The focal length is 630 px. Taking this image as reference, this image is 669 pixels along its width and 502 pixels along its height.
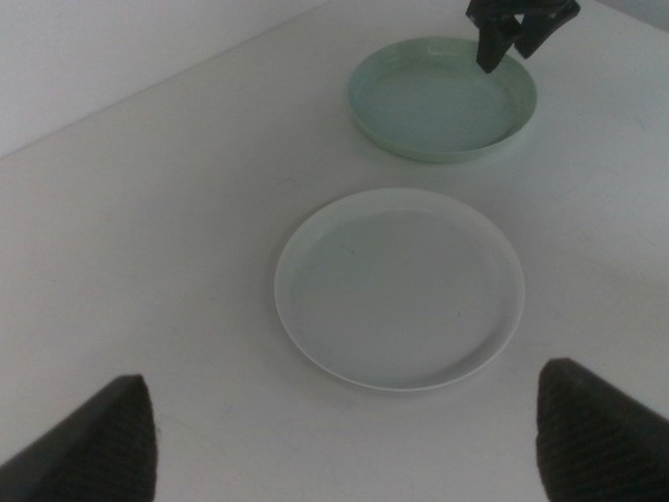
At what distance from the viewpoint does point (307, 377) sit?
467 mm

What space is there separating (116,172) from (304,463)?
362 mm

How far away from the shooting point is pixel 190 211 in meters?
0.594

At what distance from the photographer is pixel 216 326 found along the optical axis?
0.499 m

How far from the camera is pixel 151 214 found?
0.589 meters

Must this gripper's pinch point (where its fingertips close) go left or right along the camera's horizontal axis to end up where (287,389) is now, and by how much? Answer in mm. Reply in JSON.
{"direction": "left", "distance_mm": 37}

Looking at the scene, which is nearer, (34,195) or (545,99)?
(34,195)

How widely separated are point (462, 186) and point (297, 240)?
6.84 inches

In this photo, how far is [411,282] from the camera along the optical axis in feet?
1.718

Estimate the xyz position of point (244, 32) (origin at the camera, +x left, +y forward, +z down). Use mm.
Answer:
(103, 728, -251)

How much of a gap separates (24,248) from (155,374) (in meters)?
0.190

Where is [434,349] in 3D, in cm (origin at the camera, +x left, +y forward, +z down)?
(-7.5, 47.7, 7.4)

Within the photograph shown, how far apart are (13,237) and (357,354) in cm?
33.3

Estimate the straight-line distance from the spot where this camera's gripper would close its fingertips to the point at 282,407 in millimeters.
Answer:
345

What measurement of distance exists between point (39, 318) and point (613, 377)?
44.2 centimetres

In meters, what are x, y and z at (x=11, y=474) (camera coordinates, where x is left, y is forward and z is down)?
(0.042, 0.082, 0.029)

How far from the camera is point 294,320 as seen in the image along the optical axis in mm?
496

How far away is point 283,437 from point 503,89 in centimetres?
44.1

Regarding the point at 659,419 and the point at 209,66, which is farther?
the point at 209,66

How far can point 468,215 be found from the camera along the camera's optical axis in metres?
0.566

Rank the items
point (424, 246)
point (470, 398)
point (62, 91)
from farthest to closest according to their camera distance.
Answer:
point (62, 91) > point (424, 246) > point (470, 398)

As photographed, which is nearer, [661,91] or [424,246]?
[424,246]

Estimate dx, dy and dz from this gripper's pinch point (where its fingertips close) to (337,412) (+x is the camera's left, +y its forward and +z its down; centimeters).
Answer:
(0.1, 32.9, 8.3)

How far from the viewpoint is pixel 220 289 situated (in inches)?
20.67

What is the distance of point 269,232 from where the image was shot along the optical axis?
22.69 inches

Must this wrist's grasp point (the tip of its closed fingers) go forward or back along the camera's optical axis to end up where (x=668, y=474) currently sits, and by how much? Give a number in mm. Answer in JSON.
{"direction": "back", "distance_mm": 41}

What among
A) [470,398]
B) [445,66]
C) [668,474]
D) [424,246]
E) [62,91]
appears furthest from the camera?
[445,66]
